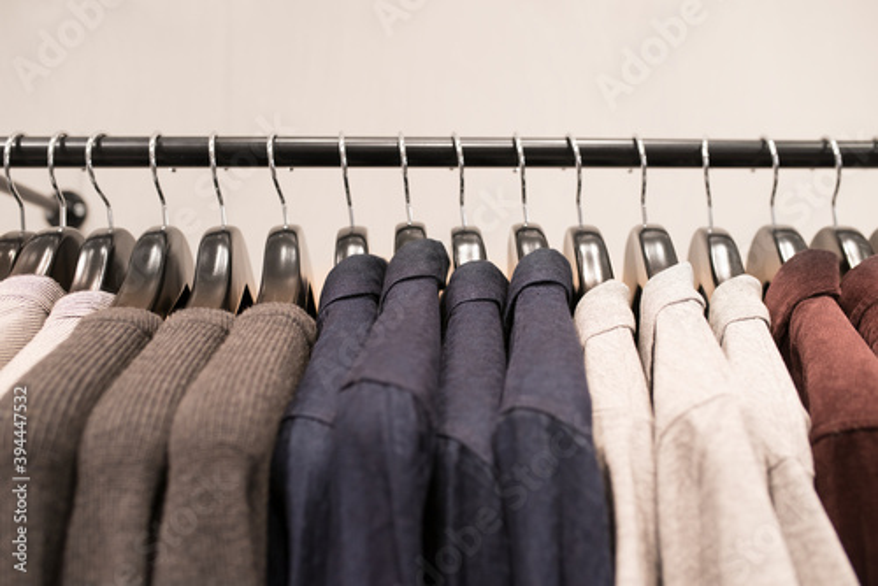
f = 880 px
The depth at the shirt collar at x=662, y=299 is 70.5 centimetres.
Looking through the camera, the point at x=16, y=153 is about 81.7 centimetres away.
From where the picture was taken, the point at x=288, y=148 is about 82.4 centimetres away.
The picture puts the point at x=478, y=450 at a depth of 59.1 centimetres.
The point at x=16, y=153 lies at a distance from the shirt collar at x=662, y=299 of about 59.7 centimetres.
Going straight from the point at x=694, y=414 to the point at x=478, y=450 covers 15.4 centimetres.
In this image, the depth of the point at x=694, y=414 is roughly 61.2 centimetres.
